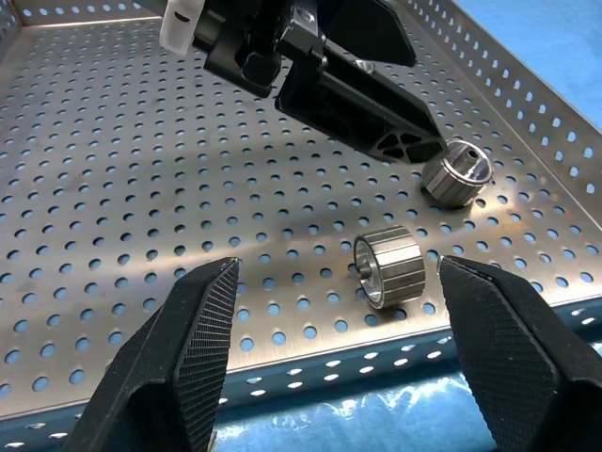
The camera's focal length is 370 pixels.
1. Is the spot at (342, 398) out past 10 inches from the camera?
no
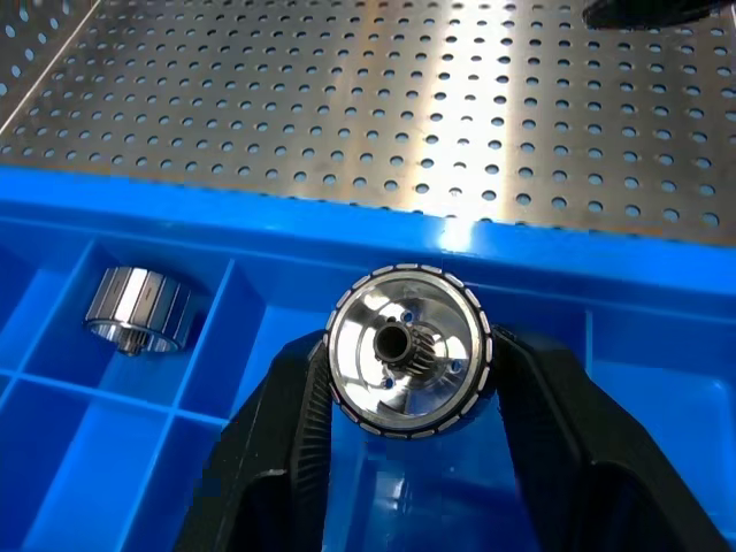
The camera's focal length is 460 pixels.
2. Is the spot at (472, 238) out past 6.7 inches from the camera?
no
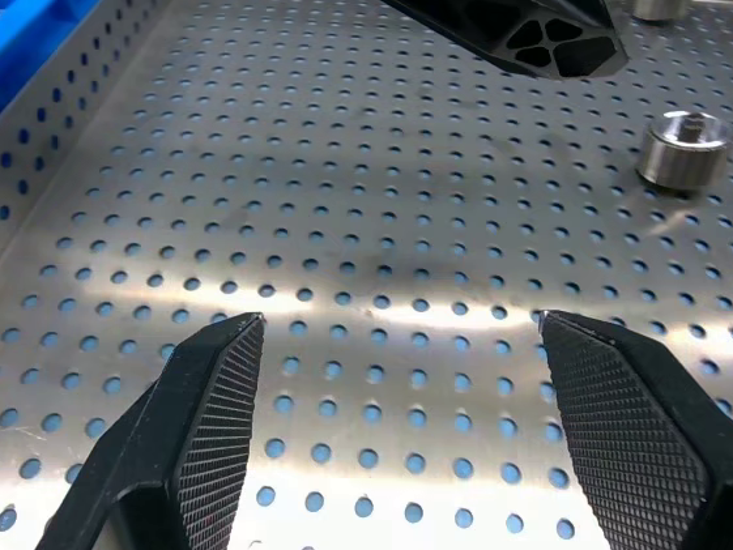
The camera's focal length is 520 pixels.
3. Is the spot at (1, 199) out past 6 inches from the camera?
yes
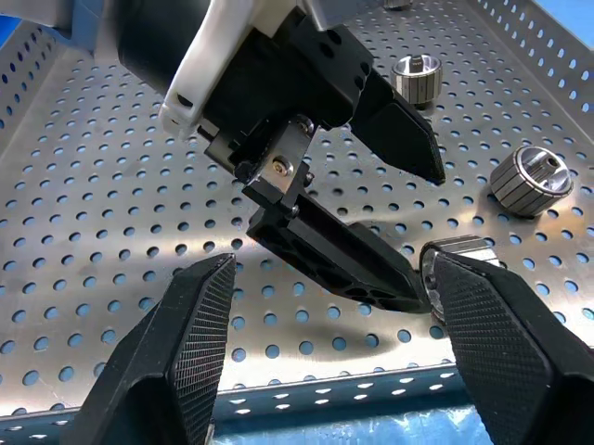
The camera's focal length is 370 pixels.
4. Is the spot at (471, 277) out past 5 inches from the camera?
no
